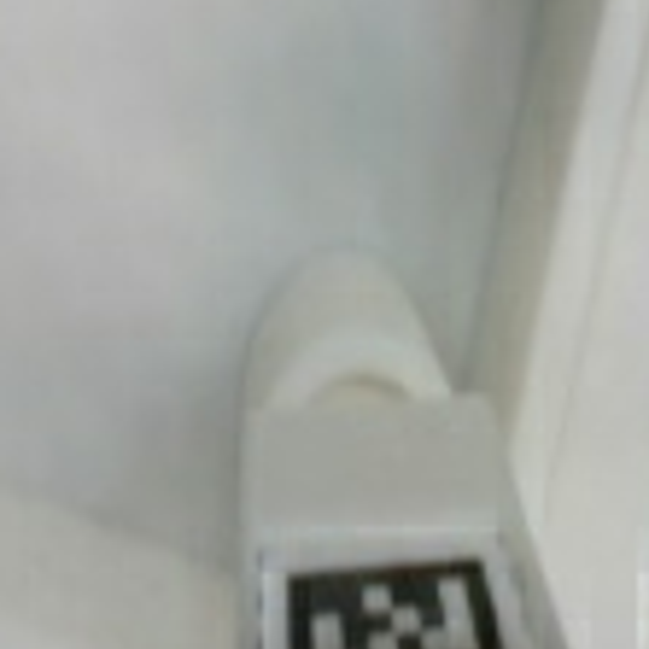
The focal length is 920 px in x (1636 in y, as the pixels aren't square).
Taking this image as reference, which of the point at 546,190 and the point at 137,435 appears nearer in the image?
the point at 546,190

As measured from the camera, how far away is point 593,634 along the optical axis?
0.14m

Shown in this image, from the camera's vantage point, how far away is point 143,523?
15.4 cm

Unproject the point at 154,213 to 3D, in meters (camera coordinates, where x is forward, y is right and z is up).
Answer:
(0.146, -0.027, 0.010)

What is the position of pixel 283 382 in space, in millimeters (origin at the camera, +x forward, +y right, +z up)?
(134, -6, -5)

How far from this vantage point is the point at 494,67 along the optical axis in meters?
0.15

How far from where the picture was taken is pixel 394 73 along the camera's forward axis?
14.6 cm

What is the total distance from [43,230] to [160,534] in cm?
3.3

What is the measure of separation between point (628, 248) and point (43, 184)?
0.09 m

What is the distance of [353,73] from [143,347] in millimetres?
42

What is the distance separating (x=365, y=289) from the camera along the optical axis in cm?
14.3

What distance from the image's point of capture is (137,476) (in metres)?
0.15

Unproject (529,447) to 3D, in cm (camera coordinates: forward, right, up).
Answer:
(13.0, 2.9, -1.0)

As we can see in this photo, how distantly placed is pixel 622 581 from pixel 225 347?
0.213 feet

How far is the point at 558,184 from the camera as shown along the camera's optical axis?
12.7 centimetres

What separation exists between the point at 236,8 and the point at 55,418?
0.05 meters

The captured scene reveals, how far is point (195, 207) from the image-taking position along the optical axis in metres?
0.15

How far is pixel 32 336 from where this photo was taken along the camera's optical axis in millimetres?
147

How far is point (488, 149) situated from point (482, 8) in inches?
0.50
